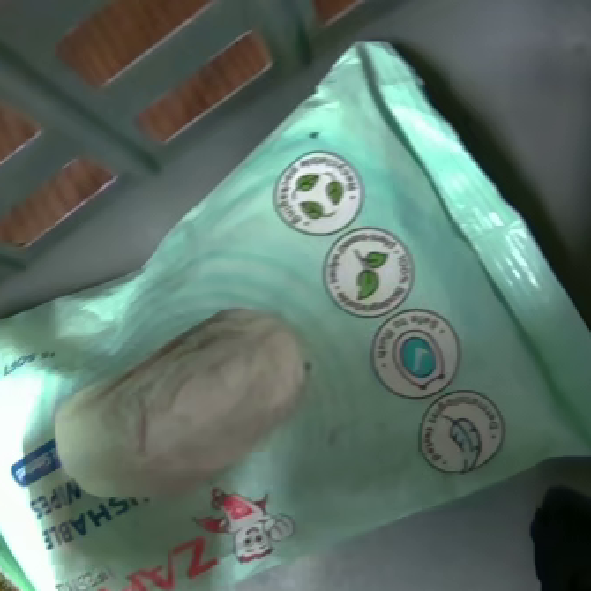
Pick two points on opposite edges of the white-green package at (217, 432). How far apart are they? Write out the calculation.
Real size ≈ 11.7 cm
Edges: (4, 572), (527, 231)
Size in pixels = √((527 − 4)² + (572 − 231)²) = 624 px
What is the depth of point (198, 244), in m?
0.10
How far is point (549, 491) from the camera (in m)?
0.10
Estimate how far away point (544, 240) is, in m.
0.11
